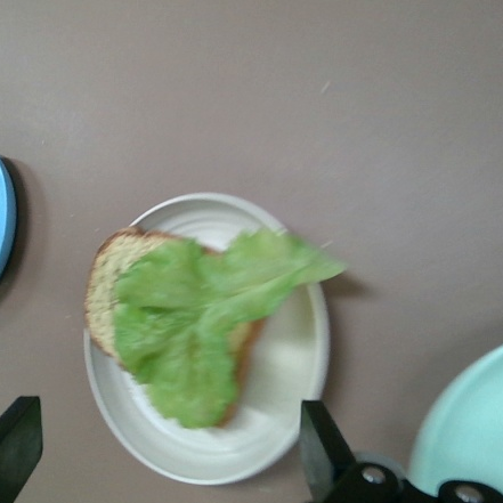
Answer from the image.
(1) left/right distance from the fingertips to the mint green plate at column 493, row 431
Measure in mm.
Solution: Probably 155 millimeters to the right.
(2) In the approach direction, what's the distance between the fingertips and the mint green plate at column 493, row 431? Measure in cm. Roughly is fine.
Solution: Roughly 5 centimeters.
